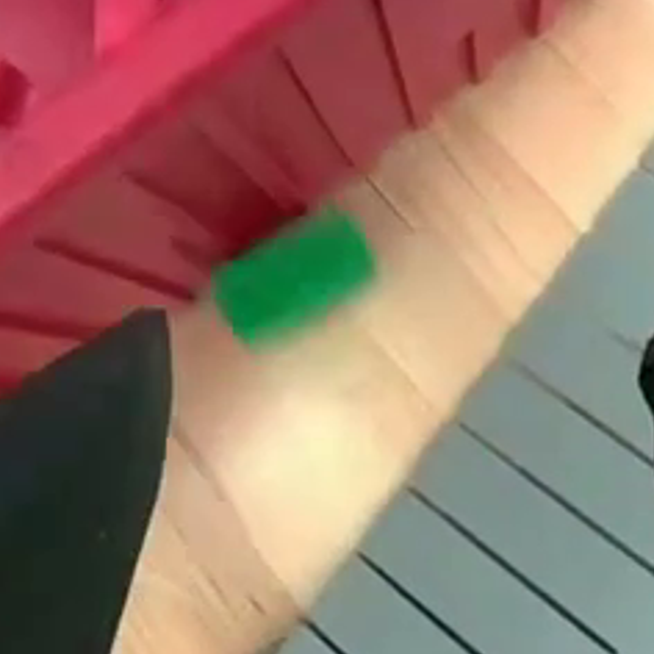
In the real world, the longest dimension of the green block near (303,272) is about 6.5cm.
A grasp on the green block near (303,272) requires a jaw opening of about 3.6cm.
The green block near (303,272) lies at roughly 36.4cm from the camera.
